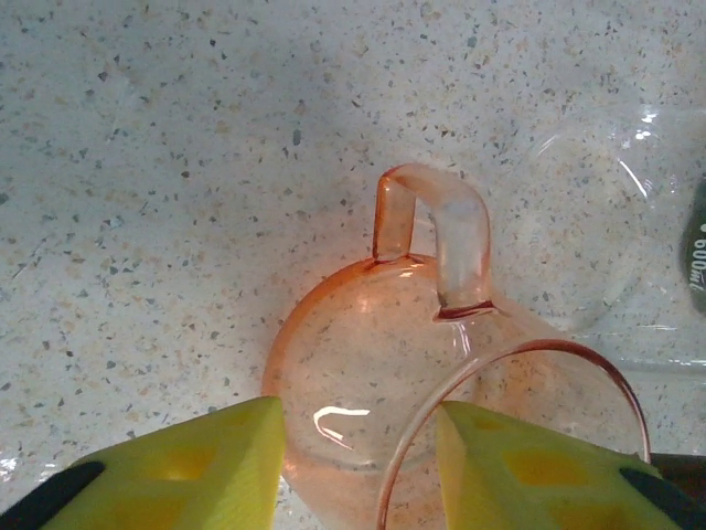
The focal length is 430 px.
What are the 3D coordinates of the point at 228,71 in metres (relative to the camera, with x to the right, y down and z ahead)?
(-0.043, -0.067, 0.148)

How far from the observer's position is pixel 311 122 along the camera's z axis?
0.16 metres

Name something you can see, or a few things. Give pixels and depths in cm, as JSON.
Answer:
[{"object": "orange dripper", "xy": [376, 375], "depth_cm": 17.3}]

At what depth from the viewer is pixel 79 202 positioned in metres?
0.14

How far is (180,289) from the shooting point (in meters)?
0.15

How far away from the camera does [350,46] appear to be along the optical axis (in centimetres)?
16.1

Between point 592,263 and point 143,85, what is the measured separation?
208 mm

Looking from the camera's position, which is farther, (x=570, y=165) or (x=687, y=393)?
(x=687, y=393)

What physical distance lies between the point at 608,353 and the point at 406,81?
0.559ft

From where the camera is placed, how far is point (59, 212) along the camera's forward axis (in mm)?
136

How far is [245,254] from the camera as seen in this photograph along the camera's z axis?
156 millimetres

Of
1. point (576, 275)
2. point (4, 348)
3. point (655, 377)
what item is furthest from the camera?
point (655, 377)

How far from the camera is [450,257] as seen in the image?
102 millimetres

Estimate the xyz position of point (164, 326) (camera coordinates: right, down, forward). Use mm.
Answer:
(-66, 22, 150)

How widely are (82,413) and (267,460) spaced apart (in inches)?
3.93

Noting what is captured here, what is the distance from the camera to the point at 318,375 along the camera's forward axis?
16.5 centimetres

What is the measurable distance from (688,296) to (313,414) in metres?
0.22

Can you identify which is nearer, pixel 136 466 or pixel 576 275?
pixel 136 466
